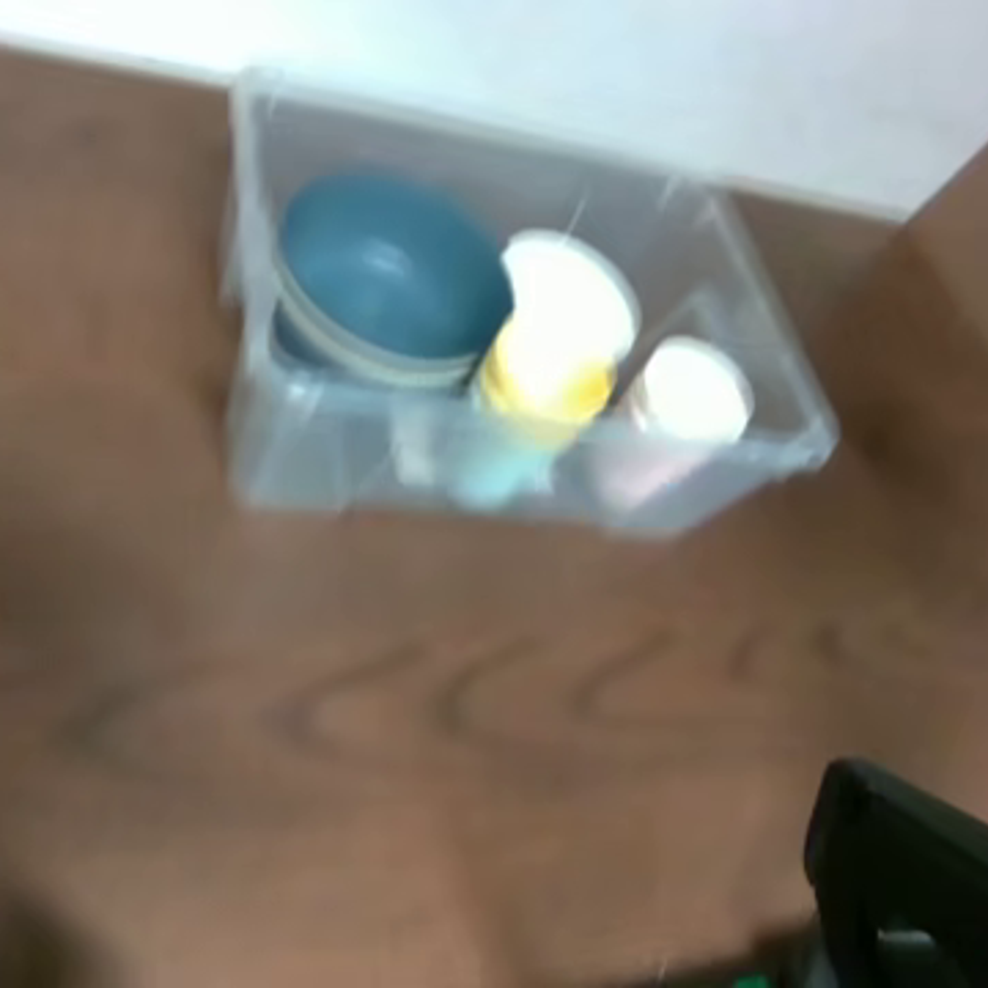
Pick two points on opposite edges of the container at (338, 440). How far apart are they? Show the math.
Actual size ~ 28.7 cm
Edges: (516, 518), (544, 137)
Size in pixels = sqrt((544 - 516)**2 + (518 - 137)**2) = 382 px
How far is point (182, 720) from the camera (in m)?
0.468
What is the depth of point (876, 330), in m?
0.925
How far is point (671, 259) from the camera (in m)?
0.718
